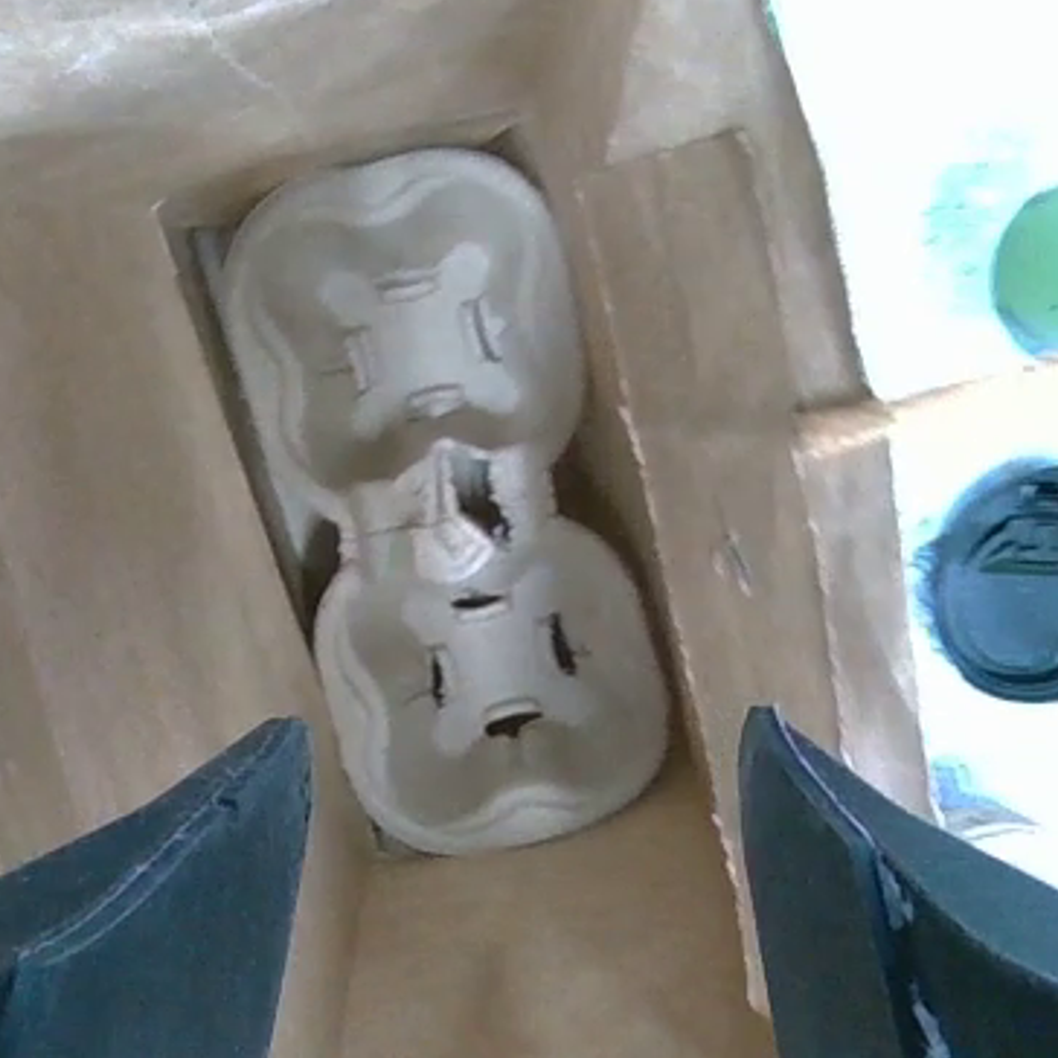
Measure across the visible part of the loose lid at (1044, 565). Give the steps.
Real size ≈ 9.0 cm
Edges: (1044, 466), (1044, 701)
Apparent size = 701 - 466 = 235 px
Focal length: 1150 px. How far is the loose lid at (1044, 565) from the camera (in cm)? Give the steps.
Distance = focal length × real size / apparent size = 1150 × 9.0 / 235 = 44.0 cm
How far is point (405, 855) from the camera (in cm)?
38.0
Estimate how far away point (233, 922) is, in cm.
11.2
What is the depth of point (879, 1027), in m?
0.09
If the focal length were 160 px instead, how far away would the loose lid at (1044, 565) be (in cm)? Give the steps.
Distance = focal length × real size / apparent size = 160 × 9.0 / 235 = 6.1 cm
